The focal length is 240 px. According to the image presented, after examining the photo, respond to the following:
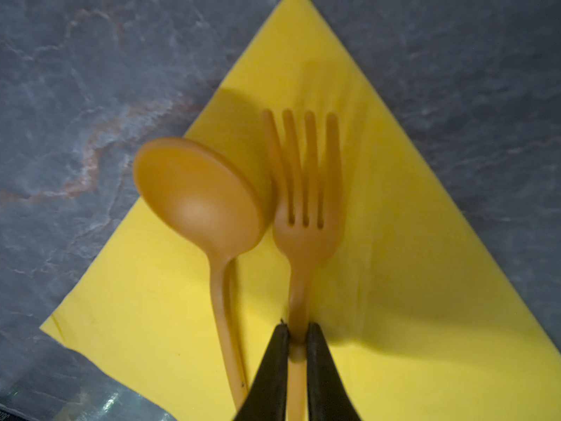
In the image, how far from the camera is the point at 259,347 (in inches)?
4.45

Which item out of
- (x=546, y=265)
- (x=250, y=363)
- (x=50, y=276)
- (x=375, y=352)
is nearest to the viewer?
(x=546, y=265)

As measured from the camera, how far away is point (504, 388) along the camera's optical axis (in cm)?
8.5

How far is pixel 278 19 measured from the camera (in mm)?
59

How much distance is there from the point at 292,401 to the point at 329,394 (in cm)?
5.9

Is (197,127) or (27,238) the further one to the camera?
(27,238)

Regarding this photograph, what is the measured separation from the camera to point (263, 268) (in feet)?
0.305

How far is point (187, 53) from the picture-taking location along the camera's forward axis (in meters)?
0.070

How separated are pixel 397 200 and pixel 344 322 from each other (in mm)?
51

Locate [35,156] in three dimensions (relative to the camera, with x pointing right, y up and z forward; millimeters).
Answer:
(-102, 21, 106)

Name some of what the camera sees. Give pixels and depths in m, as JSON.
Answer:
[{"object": "fork", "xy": [306, 233], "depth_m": 0.077}, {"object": "spoon", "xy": [203, 204], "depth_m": 0.076}]

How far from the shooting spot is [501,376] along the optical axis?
0.083 meters

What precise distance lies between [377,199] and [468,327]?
55 millimetres

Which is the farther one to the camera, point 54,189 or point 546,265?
point 54,189

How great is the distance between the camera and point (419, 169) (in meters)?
0.063

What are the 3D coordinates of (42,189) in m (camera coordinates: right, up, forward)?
(-0.106, 0.009, 0.113)

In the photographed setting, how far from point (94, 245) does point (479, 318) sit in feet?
0.531

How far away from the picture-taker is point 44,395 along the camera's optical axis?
223mm
